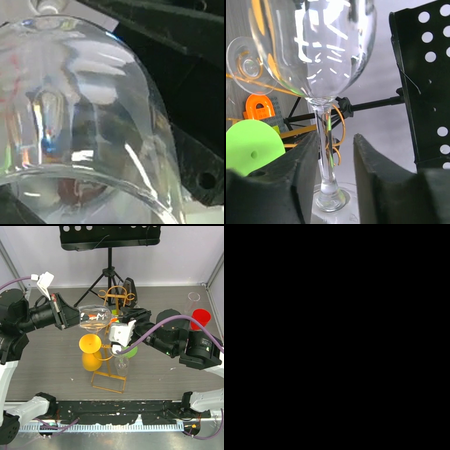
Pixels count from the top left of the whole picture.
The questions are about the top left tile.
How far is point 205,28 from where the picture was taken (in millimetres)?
211

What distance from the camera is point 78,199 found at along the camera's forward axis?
11.4 centimetres

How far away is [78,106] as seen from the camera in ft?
0.382

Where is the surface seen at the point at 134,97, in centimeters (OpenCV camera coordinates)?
(0.5, -0.4, 13.1)

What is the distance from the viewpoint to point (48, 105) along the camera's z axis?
0.374 feet

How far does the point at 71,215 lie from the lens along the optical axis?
0.379 feet

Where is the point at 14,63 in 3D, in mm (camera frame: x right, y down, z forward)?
(-24, -12, 126)

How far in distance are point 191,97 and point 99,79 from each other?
11.9 cm

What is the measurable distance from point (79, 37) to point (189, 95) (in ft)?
0.361

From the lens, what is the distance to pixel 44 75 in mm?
122

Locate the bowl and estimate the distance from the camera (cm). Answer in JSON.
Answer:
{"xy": [57, 115], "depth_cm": 11.2}

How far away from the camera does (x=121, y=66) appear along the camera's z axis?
138mm

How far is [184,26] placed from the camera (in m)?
0.211
